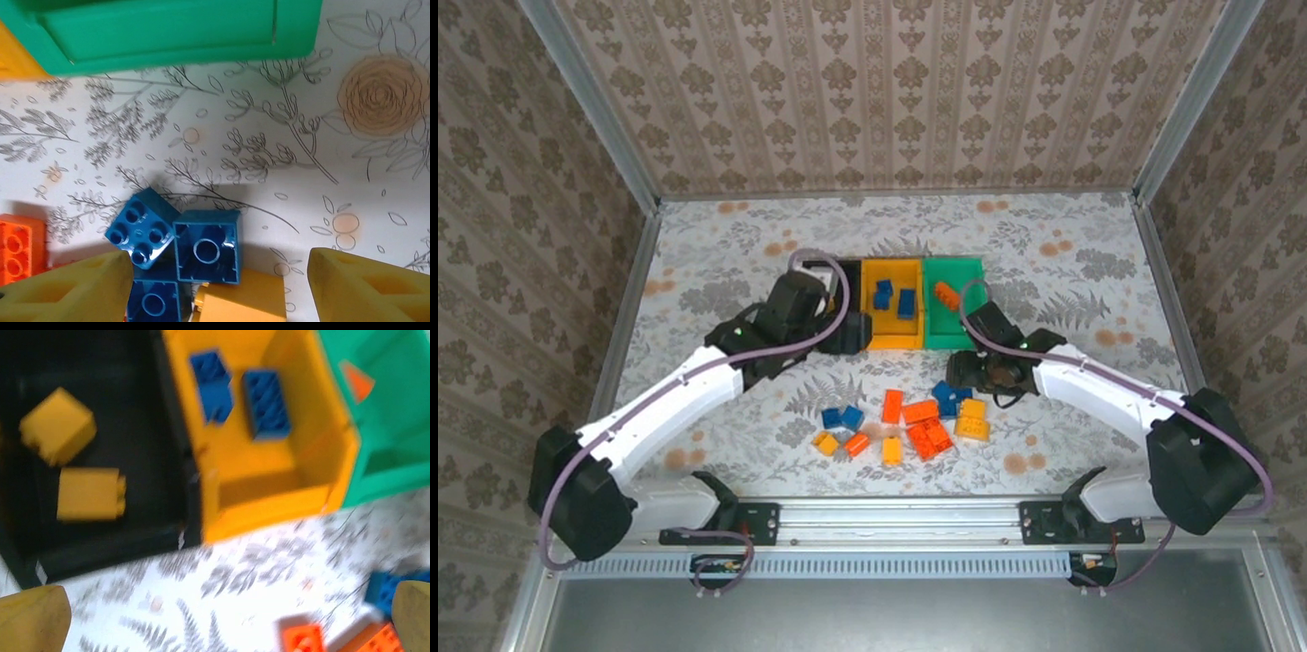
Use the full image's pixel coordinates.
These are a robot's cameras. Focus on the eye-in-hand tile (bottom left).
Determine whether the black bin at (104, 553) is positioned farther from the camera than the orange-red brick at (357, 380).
no
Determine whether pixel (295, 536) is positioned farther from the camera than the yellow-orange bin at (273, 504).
yes
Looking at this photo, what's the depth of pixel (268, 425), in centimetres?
Roughly 29 centimetres.
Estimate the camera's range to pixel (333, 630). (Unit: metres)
0.28 metres.
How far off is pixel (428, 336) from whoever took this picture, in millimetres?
283 millimetres from the camera.
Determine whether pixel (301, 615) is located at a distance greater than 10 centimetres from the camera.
yes
